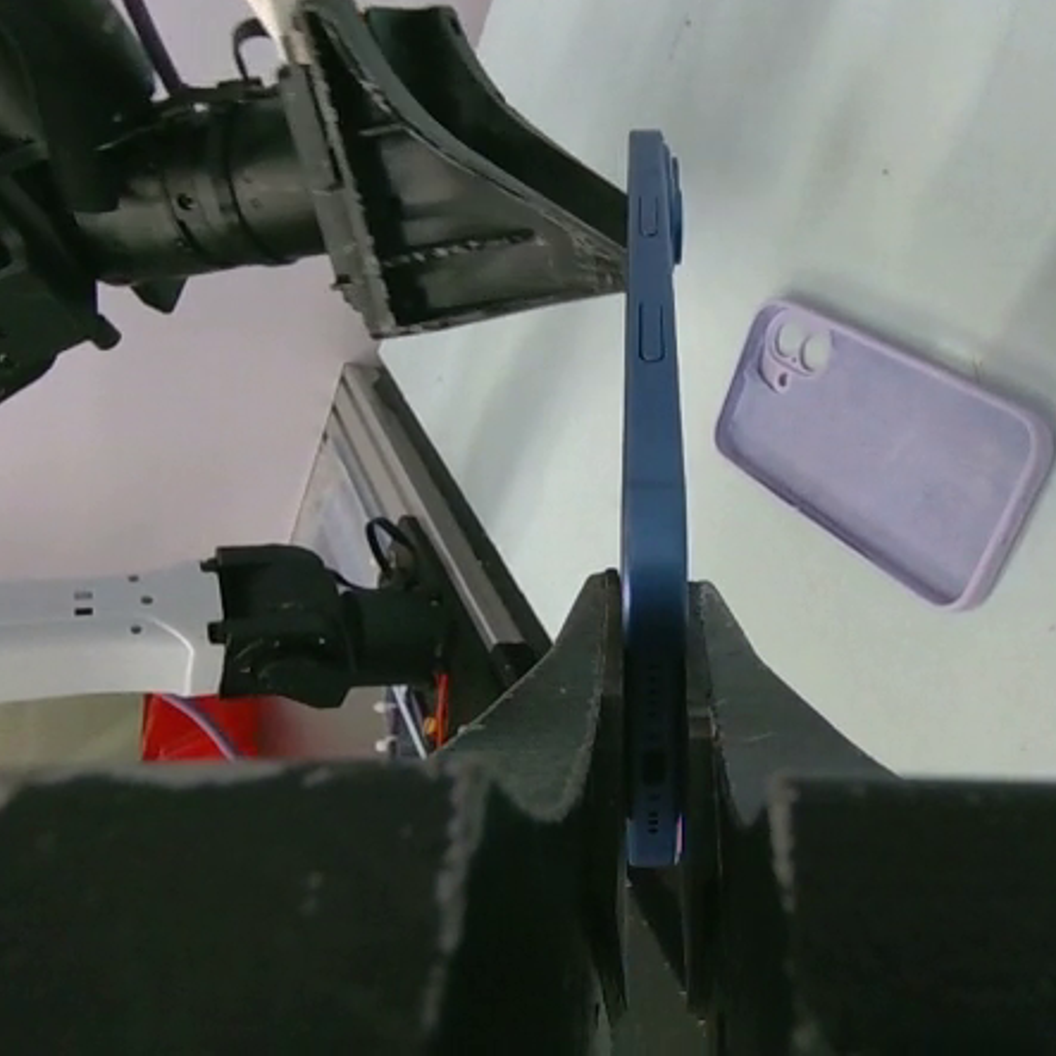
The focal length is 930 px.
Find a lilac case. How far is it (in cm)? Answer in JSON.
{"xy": [883, 446], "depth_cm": 35.8}
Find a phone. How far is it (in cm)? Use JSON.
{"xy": [654, 532], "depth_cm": 12.0}
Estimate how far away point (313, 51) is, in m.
0.27
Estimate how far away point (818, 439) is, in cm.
38.4
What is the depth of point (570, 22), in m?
0.58
